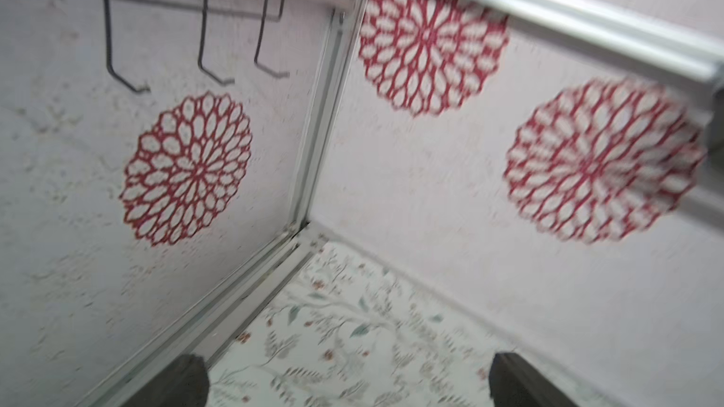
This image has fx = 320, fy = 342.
**How far does the TCP still need to travel forward to reach the level of the corner post near (325, 106)? A rough figure will do.**
Approximately 441 millimetres.

**Left/right offset of the corner post near (325, 106) with respect to the end effector? A rough figure will do.**
Approximately 59 millimetres left.

